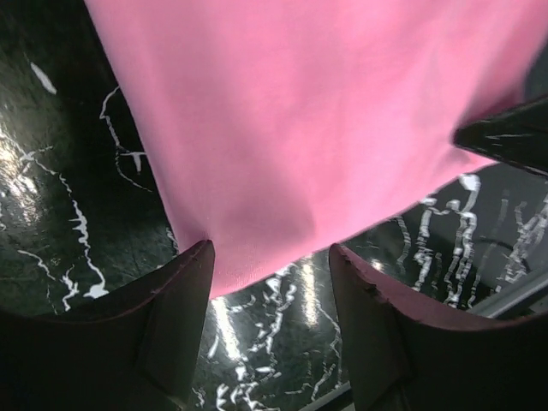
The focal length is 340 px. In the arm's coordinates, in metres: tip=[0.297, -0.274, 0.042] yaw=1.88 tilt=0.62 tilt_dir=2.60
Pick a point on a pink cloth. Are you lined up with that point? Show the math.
Pink cloth: at (297, 120)
Where the gripper would land, going straight down: (250, 229)
Gap right in the picture ≈ 0.025 m
Gap up in the picture ≈ 0.051 m
Picture right, in the arm's axes = (cos(yaw), sin(yaw)) = (cos(1.88), sin(1.88)) = (-0.304, 0.953)
Picture up, in the arm's axes = (-sin(yaw), cos(yaw)) = (-0.953, -0.304)
Move = gap right * picture right + gap up * picture up = 0.025 * (-0.304, 0.953) + 0.051 * (-0.953, -0.304) = (-0.056, 0.008) m
New position = tip + move = (0.297, -0.274) + (-0.056, 0.008) = (0.241, -0.266) m
Length of the move = sqrt((-0.056)^2 + 0.008^2) = 0.057 m
Lined up (within 0.02 m)? 0.057 >= 0.02, so no
